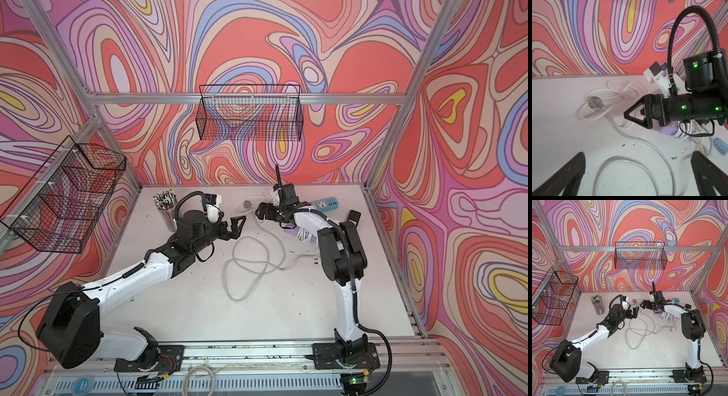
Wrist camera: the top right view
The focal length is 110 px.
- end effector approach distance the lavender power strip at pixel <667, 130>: 20.3 cm
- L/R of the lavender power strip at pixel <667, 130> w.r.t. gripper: right
